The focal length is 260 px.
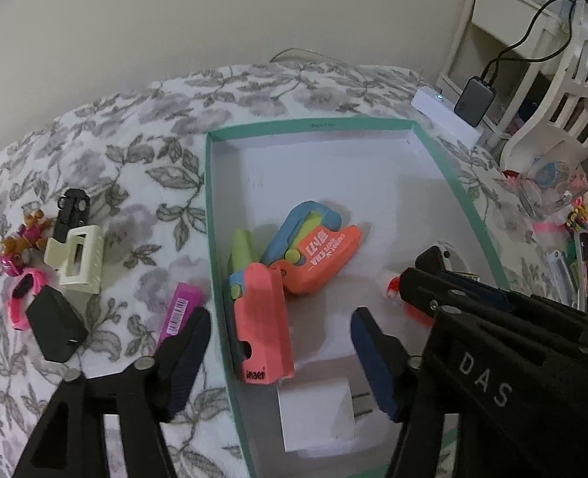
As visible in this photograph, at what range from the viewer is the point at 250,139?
24.2 centimetres

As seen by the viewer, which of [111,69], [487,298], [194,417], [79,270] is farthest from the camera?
[111,69]

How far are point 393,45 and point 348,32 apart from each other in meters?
0.103

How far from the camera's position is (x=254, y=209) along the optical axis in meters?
0.216

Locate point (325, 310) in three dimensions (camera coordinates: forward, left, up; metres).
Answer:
(0.180, -0.023, -0.050)

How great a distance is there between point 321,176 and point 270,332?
0.503 ft

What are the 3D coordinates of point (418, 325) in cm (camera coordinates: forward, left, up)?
(17.7, -9.6, -6.5)

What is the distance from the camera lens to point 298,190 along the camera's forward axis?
0.228 metres

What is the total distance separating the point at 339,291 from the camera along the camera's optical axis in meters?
0.187

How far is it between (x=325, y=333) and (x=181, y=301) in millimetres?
102

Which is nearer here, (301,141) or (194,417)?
(194,417)

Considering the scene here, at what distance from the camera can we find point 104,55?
273mm

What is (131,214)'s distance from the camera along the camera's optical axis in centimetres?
20.8

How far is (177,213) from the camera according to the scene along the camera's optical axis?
0.212 metres

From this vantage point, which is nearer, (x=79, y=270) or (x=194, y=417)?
(x=194, y=417)

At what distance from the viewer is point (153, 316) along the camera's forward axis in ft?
0.551

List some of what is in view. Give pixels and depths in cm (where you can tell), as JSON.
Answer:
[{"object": "teal-rimmed white box", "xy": [209, 224], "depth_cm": 17.5}, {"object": "black adapter", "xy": [56, 327]}, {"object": "pink packet", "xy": [180, 314], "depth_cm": 16.2}, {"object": "cream hair clip", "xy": [80, 259], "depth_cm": 16.2}, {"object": "white charger", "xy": [319, 416], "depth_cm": 12.2}]

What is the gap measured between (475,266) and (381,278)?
0.347ft
